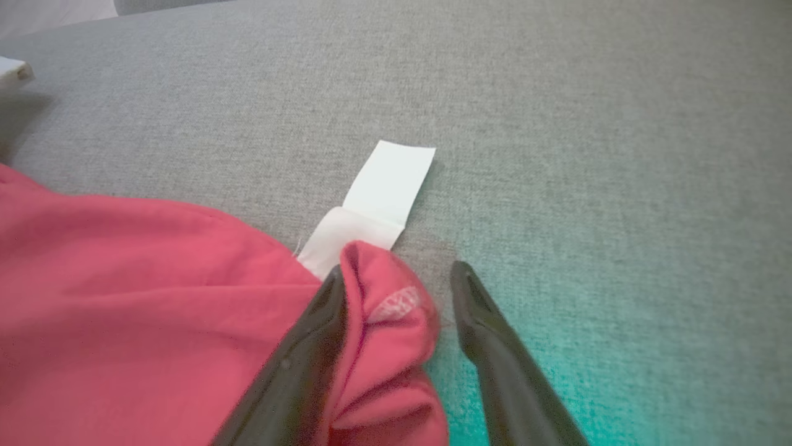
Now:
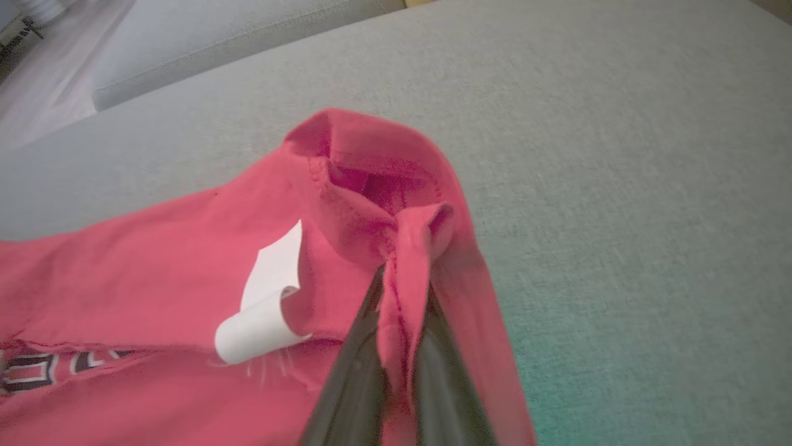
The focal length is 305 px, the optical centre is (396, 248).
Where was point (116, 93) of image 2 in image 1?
out of view
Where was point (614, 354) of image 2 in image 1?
out of view
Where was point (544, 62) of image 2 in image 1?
out of view
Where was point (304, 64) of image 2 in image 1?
[460, 53]
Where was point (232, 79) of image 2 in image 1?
[321, 40]
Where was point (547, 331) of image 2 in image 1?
out of view
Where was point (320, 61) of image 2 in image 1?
[492, 56]
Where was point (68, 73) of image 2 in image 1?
out of view
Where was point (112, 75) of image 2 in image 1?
out of view
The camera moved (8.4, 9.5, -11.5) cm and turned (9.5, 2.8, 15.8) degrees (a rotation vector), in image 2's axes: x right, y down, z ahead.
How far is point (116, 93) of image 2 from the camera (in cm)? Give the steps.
Same point in image 1: out of view, so can't triangulate
Depth by eye ≈ 47.9 cm
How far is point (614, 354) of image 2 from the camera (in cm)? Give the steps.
Same point in image 1: out of view, so can't triangulate
Depth by eye ≈ 12.9 cm
